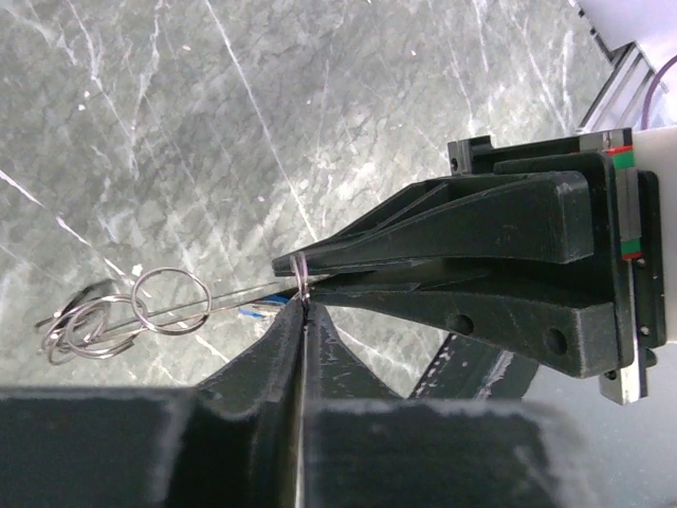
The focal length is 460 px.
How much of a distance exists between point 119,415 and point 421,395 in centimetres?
42.9

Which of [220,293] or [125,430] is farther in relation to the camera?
[220,293]

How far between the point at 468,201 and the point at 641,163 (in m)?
0.05

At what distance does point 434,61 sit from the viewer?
0.47 m

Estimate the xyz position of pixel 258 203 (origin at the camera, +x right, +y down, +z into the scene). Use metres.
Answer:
(-0.066, -0.041, 0.375)

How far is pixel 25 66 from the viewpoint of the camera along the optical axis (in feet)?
1.00

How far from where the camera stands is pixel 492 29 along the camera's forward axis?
51.4cm

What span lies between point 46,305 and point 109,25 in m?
0.21

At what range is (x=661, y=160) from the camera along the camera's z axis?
0.12 meters

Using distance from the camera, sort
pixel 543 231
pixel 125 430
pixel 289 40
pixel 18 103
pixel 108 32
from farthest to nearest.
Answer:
pixel 289 40 → pixel 108 32 → pixel 18 103 → pixel 543 231 → pixel 125 430

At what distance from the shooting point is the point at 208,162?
358 millimetres

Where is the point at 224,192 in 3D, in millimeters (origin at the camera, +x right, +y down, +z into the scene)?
(-91, -49, 362)

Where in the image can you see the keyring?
(204, 296)

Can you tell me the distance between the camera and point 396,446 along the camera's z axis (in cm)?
3.2

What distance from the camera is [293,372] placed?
0.09 meters

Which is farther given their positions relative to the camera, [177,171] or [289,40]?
[289,40]

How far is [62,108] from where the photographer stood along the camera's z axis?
313mm

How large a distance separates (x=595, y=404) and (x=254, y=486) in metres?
0.60
